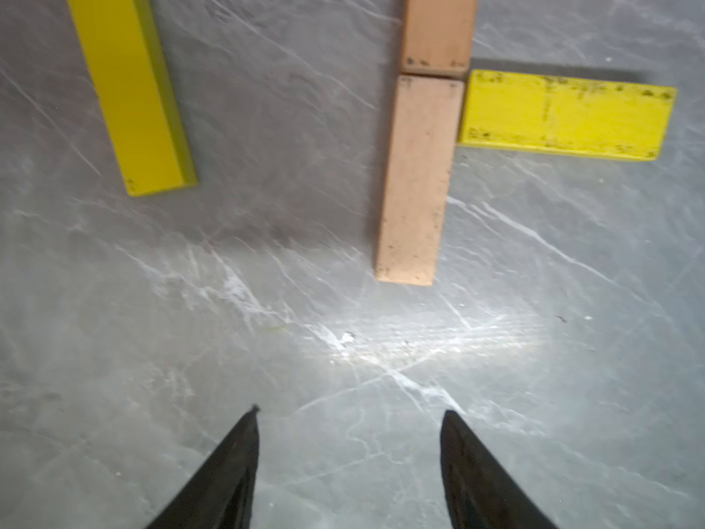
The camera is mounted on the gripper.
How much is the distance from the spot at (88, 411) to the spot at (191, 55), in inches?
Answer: 8.2 in
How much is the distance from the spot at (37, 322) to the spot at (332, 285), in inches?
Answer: 7.0 in
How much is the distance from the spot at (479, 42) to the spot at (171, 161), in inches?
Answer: 6.1 in
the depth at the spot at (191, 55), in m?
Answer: 0.143 m
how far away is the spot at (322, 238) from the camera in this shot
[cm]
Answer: 16.1 cm
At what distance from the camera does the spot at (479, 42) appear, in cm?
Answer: 13.7 cm
